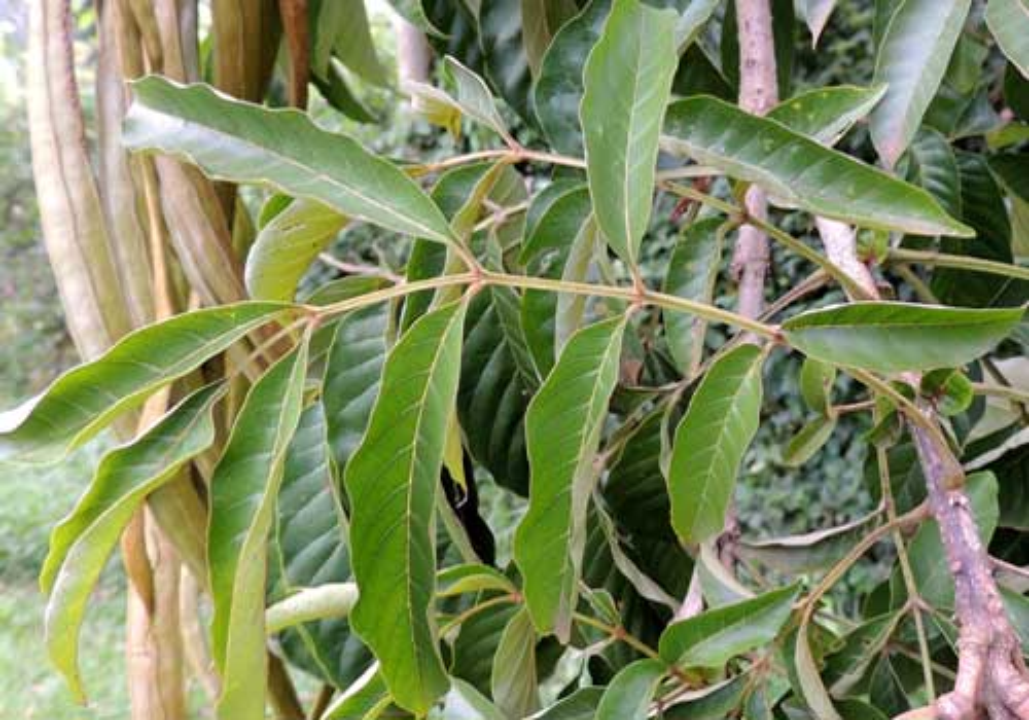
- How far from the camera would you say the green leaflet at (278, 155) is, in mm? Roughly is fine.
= 503
